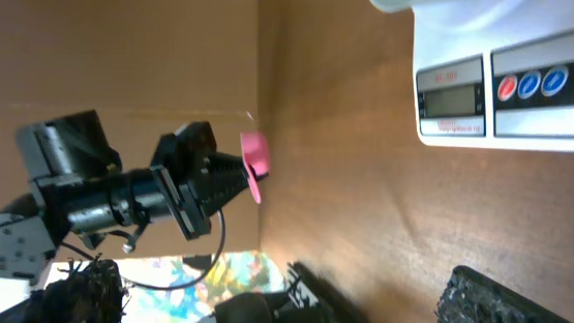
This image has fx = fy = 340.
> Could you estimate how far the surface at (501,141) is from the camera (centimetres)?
21.9
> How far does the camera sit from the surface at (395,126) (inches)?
13.9
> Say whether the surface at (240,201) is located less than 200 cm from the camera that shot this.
yes
